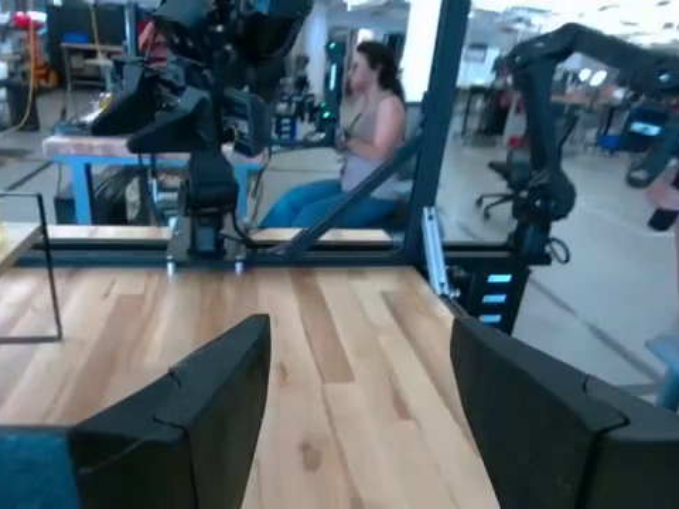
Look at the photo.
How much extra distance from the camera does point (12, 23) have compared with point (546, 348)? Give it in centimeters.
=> 186.7 centimetres
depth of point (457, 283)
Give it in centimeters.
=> 85.6 centimetres
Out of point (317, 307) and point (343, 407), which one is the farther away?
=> point (317, 307)
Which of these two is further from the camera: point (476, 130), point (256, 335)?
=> point (476, 130)
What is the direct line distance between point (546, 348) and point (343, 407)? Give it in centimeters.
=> 199.1 centimetres
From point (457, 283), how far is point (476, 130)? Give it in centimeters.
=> 409.6 centimetres
